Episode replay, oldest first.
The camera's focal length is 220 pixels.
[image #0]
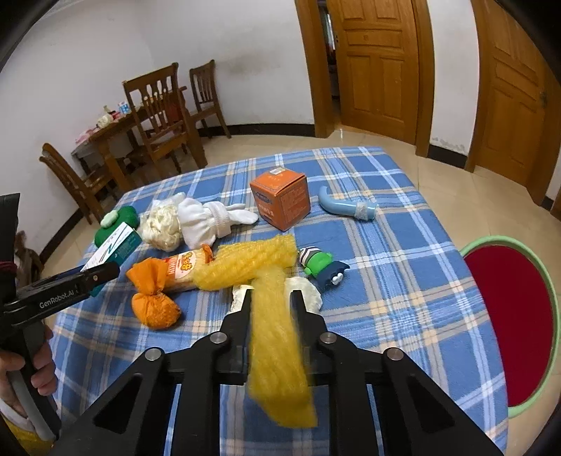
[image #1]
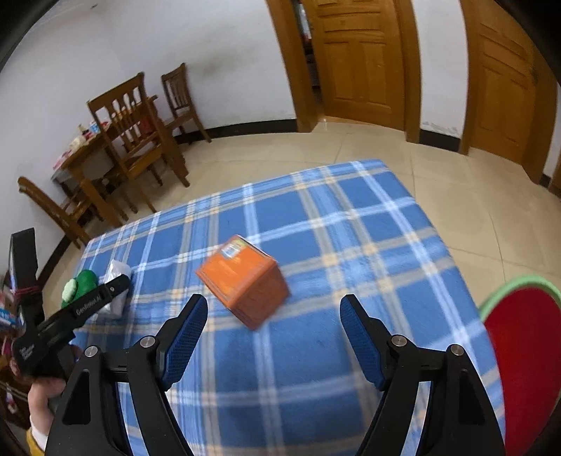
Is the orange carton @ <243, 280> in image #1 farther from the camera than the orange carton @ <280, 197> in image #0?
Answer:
No
